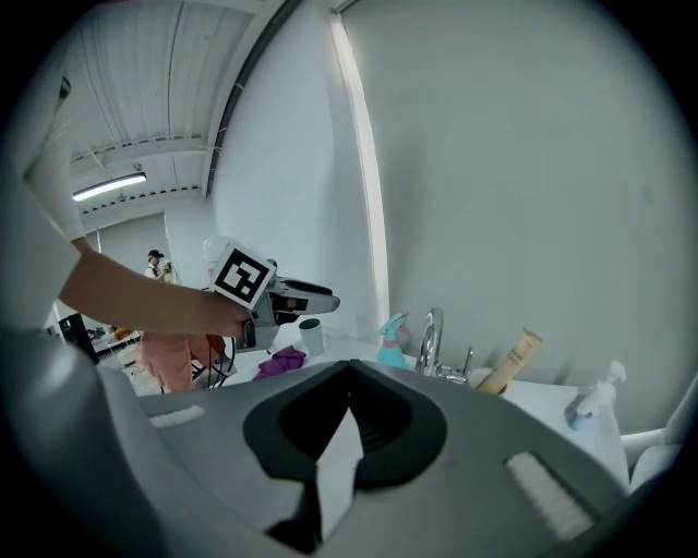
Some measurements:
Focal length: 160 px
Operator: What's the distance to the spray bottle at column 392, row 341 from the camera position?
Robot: 35.8 cm
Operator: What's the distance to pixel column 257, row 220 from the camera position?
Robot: 91.4 cm
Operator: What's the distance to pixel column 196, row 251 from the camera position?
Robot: 285.1 cm
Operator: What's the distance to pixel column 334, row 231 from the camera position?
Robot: 50.6 cm
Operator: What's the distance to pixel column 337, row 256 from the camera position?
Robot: 52.4 cm
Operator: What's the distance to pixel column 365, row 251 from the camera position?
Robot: 52.1 cm
